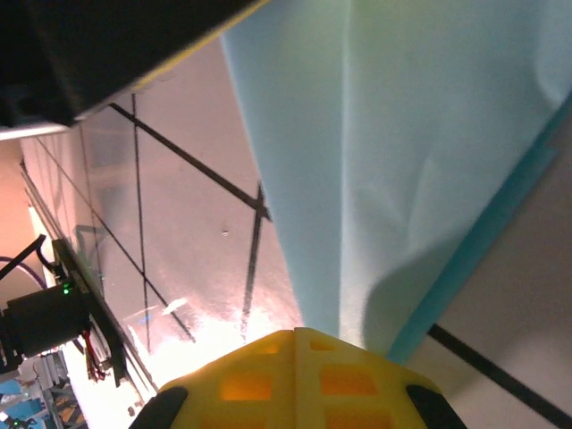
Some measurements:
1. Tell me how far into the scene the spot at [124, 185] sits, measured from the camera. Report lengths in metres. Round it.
about 0.21 m
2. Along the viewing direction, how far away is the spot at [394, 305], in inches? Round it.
about 3 in
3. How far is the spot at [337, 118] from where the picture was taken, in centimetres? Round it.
about 8 cm
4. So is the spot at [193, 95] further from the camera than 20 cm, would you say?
no
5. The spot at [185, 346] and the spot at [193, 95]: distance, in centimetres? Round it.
about 14 cm
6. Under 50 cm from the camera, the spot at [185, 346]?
yes
